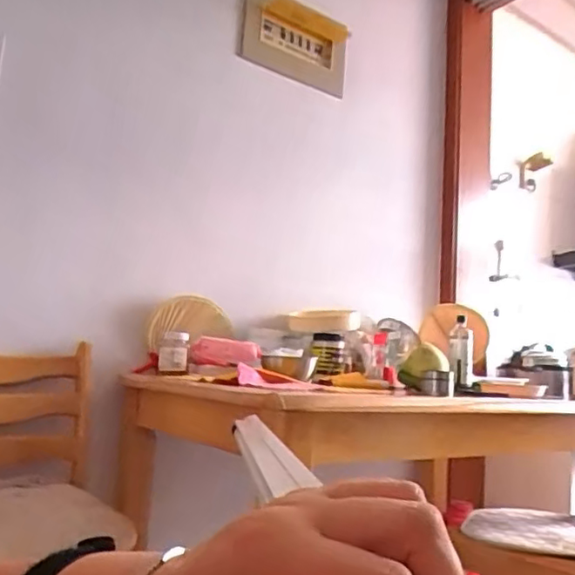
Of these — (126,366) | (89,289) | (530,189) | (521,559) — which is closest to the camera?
(521,559)

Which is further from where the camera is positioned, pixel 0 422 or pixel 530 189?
pixel 530 189

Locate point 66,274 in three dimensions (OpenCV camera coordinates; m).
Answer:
(-0.696, -0.040, 1.852)

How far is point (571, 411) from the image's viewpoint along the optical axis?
145.5 cm

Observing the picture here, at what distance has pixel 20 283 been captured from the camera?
1797 millimetres

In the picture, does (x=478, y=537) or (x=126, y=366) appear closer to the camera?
(x=478, y=537)

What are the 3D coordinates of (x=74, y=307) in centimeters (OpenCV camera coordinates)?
(-63.6, 6.1, 175.5)

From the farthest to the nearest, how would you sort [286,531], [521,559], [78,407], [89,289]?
[89,289] > [78,407] > [521,559] > [286,531]

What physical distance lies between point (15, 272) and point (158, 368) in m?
0.629

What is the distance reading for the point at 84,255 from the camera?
6.560ft

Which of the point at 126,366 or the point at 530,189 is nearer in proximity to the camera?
the point at 126,366

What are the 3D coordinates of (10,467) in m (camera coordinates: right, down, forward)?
(-0.626, 0.406, 1.326)

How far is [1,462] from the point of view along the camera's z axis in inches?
52.12

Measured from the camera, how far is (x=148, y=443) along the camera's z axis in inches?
56.55

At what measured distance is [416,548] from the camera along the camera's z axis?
0.603 feet

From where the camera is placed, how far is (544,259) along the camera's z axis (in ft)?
8.604

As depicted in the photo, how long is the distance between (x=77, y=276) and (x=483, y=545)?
136.9 cm

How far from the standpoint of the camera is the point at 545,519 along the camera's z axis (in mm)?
1570

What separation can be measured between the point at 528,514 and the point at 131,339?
3.967ft

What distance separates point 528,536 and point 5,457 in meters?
1.238

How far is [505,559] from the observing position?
1278mm

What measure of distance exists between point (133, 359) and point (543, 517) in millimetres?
1206

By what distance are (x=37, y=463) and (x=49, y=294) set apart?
24.01 inches
